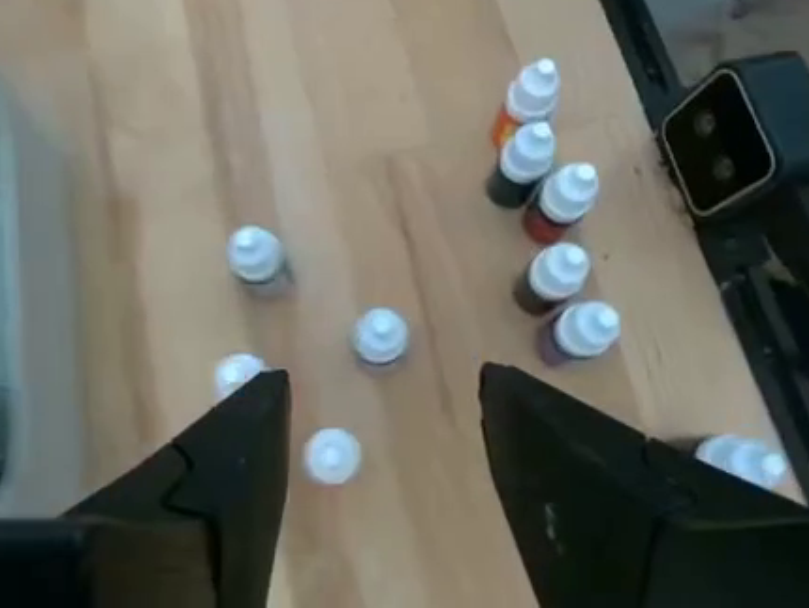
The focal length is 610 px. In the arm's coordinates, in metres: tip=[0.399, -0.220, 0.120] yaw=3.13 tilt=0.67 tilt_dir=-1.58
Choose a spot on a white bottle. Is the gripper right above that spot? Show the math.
White bottle: at (740, 456)
Going straight down, the gripper lands at: (355, 429)
Offset right in the picture ≈ 0.114 m
Offset up in the picture ≈ -0.012 m
Picture right, in the arm's axes = (cos(yaw), sin(yaw)) = (cos(3.13), sin(3.13)) = (-1.000, 0.012)
Picture up, in the arm's axes = (-sin(yaw), cos(yaw)) = (-0.012, -1.000)
Move = offset right × picture right + offset up × picture up = 0.114 × (-1.000, 0.012) + (-0.012) × (-0.012, -1.000) = (-0.114, 0.013) m
New position = tip + move = (0.399, -0.220) + (-0.114, 0.013) = (0.285, -0.207) m
Distance to move = √((-0.114)² + 0.013²) = 0.115 m
Lined up (within 0.02 m)? 0.115 ≥ 0.02, so no
